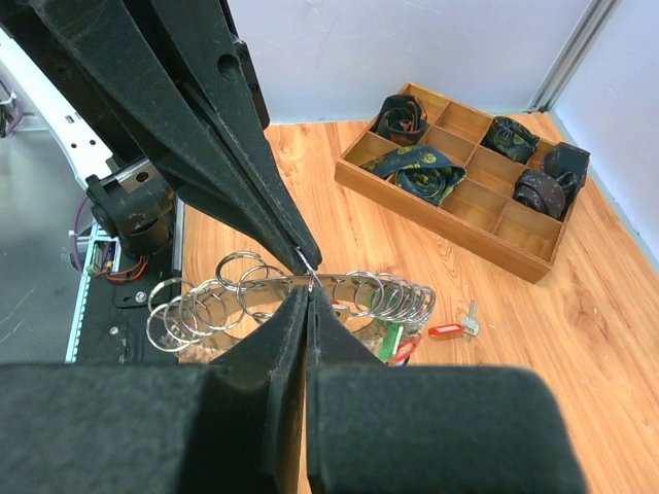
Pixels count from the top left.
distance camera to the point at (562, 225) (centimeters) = 59
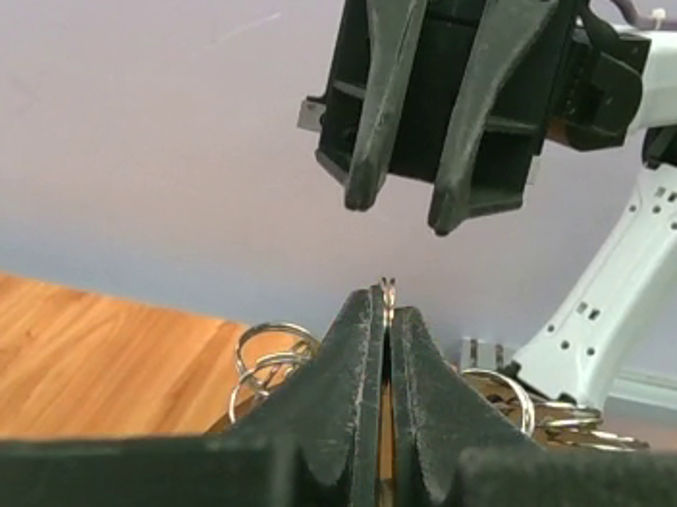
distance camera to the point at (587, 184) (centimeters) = 78
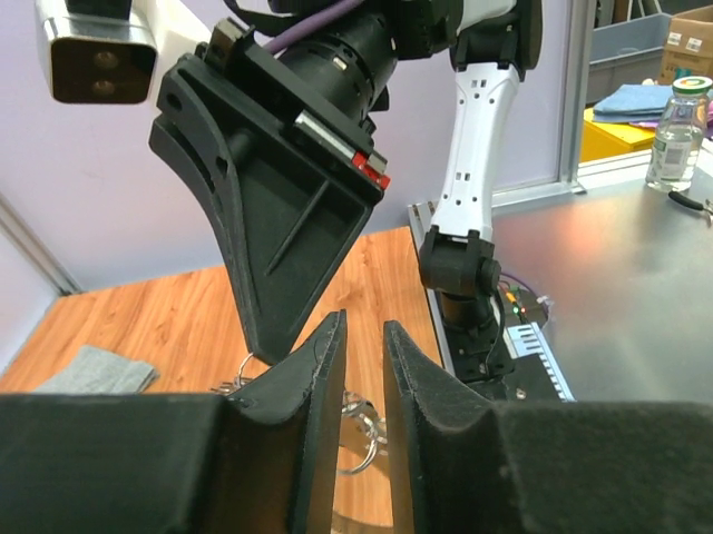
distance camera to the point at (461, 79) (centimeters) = 48
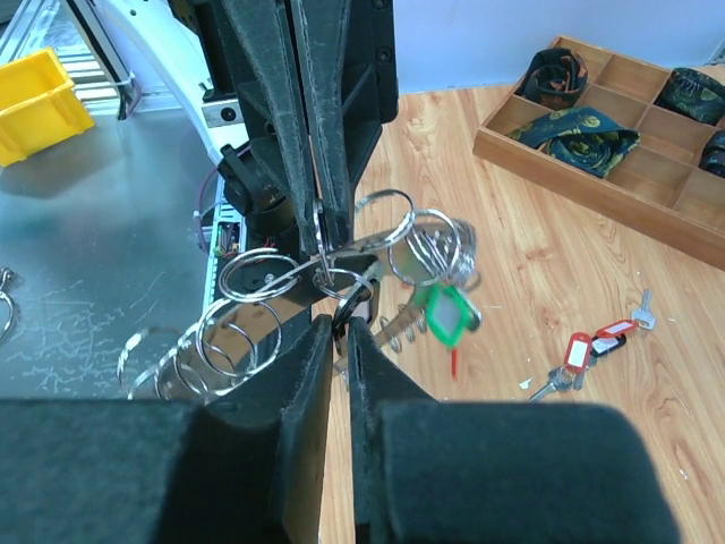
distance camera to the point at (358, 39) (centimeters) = 15
